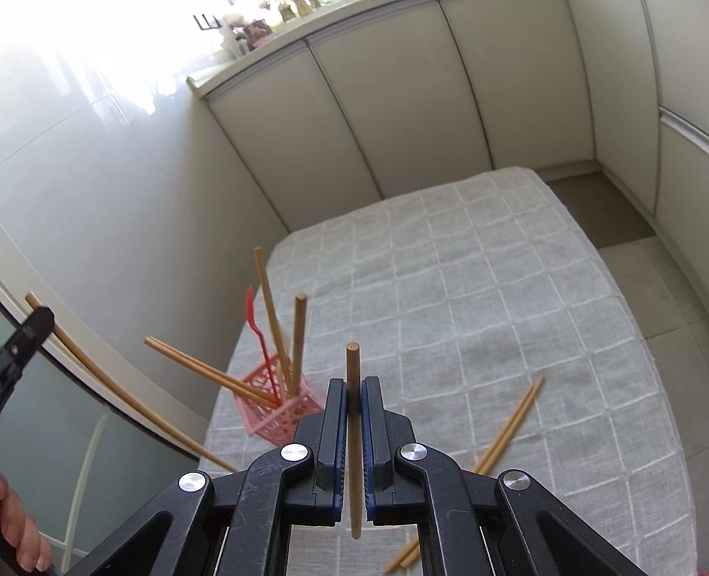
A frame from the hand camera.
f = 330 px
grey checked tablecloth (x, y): (488, 287)
